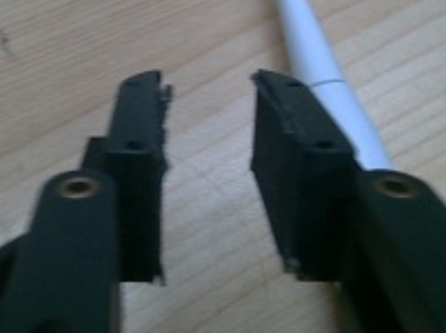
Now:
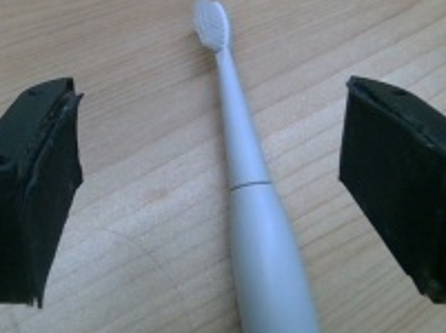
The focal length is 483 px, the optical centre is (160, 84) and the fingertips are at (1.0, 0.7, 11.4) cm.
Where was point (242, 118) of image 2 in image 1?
[307, 17]
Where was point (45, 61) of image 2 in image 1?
out of view
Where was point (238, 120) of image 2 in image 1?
[302, 20]
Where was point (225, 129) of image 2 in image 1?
[285, 34]
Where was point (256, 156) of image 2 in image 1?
[328, 58]
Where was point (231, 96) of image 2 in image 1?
out of view
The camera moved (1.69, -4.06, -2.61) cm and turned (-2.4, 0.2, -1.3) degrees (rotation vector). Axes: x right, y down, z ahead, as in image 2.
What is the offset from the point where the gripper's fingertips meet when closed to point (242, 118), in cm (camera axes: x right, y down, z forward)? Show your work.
In image 1: (307, 17)
Lens distortion: small
Without the rotation = (307, 17) rotated by (2.4, -0.2, 1.3) degrees = (308, 0)
Disparity in y = 0 - 118 = -118 px
Pixels from centre = 0 - 84 = -84 px
Depth = (focal length * move down - pixels from centre * move ahead) / disparity = (483 * (-4.06) - (-84) * (-2.61)) / (-118) = (-1960.98 - 219.24) / (-118) = -2180.22 / (-118) = 18.5 cm
Right of the camera = (x - centre x) * depth / focal length = (242 - 160) * 18.5 / 483 = 3.1 cm
Down from the camera = (y - centre y) * depth / focal length = (118 - 84) * 18.5 / 483 = 1.3 cm
Offset = (right, down, depth) - fingertips = (3.1, 1.3, 18.5) - (1.0, 0.7, 11.4) = (2.1, 0.6, 7.1) cm
Would the fingertips close on that exact spot? no
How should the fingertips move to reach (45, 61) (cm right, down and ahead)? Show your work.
In image 1: out of view, so can't triangulate
Depth by eye ≈ 21.4 cm
Right of the camera = (x - centre x) * depth / focal length = (45 - 160) * 21.4 / 483 = -5.1 cm
Down from the camera = (y - centre y) * depth / focal length = (61 - 84) * 21.4 / 483 = -1.0 cm
Offset = (right, down, depth) - fingertips = (-5.1, -1.0, 21.4) - (1.0, 0.7, 11.4) = (-6.1, -1.7, 10.0) cm
Would the fingertips close on that exact spot? no
